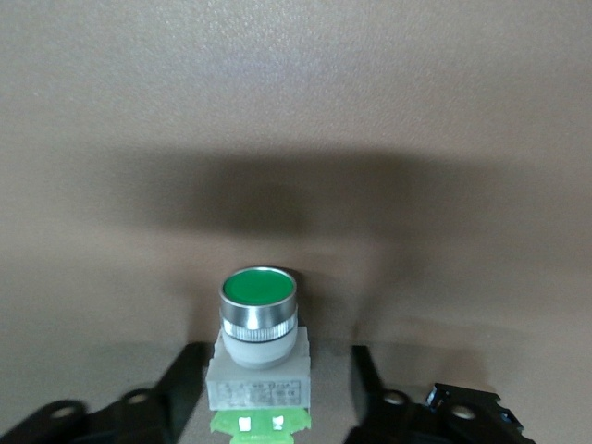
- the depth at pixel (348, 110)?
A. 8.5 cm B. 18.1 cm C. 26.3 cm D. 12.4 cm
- D.
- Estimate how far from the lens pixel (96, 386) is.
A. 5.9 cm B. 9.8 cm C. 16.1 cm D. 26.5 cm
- C.
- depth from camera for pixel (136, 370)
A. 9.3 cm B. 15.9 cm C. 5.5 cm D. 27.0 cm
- B.
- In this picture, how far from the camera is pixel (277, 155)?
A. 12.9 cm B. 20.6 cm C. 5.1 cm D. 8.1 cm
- A.
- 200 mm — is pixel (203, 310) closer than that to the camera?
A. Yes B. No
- A.
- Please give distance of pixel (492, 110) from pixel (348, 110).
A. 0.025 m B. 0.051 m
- B.
